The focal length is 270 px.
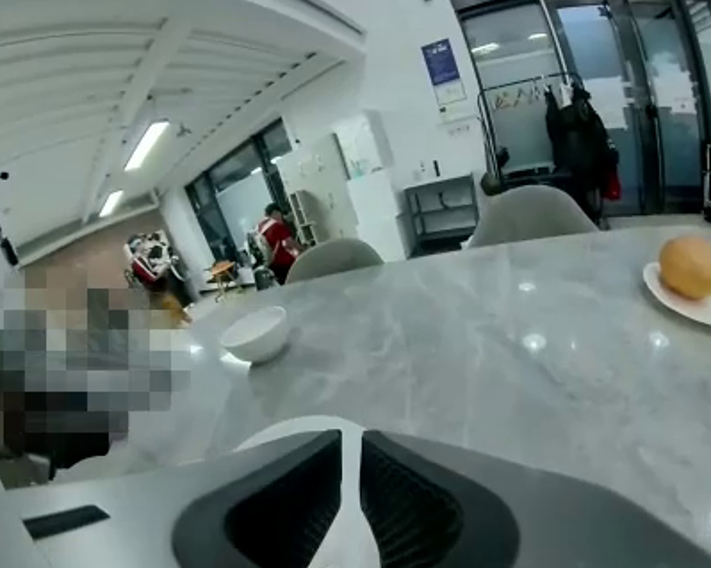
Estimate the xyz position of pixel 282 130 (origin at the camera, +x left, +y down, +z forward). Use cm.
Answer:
(112.6, -239.2, 382.8)

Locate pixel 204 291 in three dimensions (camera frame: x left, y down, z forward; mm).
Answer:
(2961, 115, 4860)

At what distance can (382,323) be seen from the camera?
35.8 centimetres

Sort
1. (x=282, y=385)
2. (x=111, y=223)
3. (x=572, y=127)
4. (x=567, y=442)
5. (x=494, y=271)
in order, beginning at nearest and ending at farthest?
(x=567, y=442)
(x=282, y=385)
(x=494, y=271)
(x=572, y=127)
(x=111, y=223)

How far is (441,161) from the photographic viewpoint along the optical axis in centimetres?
276.9

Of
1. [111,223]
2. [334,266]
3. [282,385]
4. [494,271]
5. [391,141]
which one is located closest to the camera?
[282,385]

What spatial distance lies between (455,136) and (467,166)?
0.35 m

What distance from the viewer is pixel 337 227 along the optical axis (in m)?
3.23

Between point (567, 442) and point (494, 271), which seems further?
point (494, 271)

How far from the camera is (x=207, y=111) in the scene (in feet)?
10.09

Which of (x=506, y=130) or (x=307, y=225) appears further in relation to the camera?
(x=307, y=225)

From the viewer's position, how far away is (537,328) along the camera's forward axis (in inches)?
9.71

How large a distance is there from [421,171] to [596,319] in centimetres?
302.7

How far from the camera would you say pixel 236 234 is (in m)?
4.92

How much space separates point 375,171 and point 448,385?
111.58 inches

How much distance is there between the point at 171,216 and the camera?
481.3 centimetres

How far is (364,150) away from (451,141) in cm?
94.4

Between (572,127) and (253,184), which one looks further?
(253,184)

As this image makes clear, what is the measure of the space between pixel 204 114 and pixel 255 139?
0.99m

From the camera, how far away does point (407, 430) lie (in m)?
0.19

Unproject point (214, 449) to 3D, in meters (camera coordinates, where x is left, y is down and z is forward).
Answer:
(0.143, 0.166, 0.225)

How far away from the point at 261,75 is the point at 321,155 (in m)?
1.35

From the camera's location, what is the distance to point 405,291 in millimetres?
430
